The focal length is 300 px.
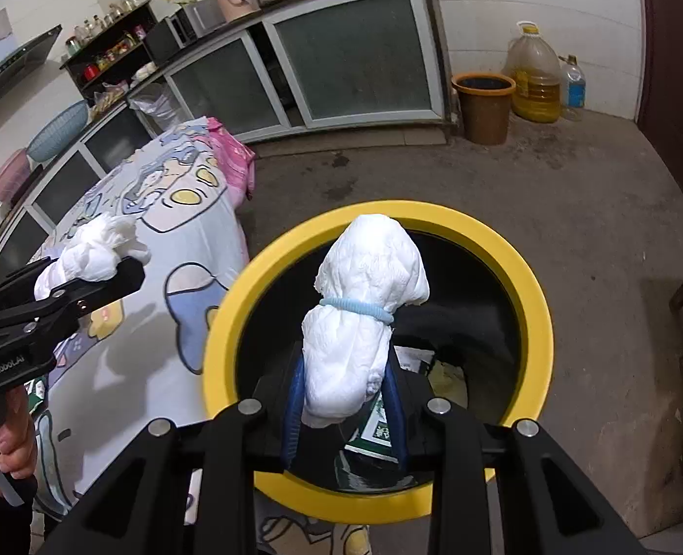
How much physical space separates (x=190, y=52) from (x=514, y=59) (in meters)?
1.58

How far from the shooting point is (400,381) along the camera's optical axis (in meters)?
0.09

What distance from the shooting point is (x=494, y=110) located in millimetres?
938

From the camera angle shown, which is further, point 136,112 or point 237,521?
point 136,112

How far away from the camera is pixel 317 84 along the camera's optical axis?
1065 mm

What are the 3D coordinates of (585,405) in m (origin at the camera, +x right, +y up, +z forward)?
(0.557, -0.297, 0.470)

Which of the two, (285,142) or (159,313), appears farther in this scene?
(285,142)

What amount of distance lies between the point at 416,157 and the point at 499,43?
0.86m

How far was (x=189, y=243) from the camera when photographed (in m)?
0.31

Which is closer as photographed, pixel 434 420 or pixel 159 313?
pixel 434 420

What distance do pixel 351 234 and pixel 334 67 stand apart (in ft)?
3.88

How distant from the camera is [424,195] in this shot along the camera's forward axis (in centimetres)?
100.0

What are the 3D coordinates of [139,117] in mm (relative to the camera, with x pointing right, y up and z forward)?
(-1288, 1014, 1396)

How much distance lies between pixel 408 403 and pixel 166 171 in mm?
523

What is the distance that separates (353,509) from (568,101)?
1774mm

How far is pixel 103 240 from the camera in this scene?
0.356 feet

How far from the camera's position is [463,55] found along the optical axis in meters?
1.16

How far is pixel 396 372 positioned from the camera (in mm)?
98

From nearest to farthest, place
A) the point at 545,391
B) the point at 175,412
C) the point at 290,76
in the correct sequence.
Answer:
the point at 545,391 < the point at 175,412 < the point at 290,76

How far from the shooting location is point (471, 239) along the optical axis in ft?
0.79

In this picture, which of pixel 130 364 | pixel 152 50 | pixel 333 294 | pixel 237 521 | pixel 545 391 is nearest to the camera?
pixel 237 521

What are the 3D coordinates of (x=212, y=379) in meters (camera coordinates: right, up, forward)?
(-0.104, -0.083, 0.219)

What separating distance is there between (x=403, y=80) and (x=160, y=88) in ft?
4.80
